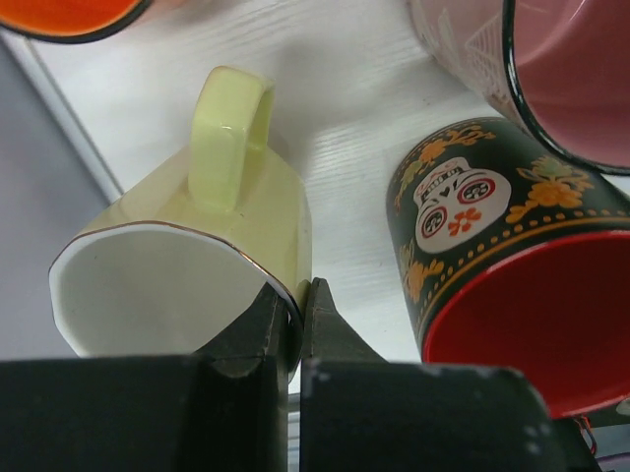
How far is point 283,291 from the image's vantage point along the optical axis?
0.111m

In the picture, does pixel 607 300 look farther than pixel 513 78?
Yes

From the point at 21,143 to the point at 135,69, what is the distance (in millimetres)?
87

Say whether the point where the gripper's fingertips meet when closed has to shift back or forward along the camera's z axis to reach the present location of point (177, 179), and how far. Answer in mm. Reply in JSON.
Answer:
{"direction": "back", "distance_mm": 30}

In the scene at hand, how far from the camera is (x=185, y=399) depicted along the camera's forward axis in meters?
0.032

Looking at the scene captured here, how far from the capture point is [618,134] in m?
0.109

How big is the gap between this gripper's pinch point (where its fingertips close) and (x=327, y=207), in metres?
0.101

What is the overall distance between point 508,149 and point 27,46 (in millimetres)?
245

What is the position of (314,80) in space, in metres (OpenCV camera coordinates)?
(0.001, -0.083, 0.199)

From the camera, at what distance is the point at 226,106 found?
100 millimetres

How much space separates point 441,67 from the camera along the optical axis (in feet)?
0.632

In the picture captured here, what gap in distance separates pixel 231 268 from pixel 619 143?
0.428ft

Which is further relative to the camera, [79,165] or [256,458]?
[79,165]

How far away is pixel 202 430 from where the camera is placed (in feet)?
0.121

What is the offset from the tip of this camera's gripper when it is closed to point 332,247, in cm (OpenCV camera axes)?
(1.8, -1.3, 11.0)

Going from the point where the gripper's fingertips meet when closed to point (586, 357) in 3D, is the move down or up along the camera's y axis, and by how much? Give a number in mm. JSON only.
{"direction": "down", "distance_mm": 37}

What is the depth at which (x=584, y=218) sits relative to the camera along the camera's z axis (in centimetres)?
12.1

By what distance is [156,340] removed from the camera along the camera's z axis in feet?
0.478

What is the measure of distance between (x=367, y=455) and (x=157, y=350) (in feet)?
0.440

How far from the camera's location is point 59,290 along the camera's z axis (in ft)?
0.367

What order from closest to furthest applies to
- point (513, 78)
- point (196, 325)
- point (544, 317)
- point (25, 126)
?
point (513, 78), point (196, 325), point (544, 317), point (25, 126)

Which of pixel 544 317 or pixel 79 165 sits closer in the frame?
pixel 544 317

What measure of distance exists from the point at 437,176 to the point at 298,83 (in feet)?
0.281

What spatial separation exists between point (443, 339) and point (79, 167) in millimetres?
241

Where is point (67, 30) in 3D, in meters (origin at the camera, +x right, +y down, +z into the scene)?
(-0.072, -0.062, 0.113)

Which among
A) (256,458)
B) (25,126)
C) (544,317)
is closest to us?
(256,458)

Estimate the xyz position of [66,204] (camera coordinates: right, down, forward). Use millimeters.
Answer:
(-156, -23, 243)
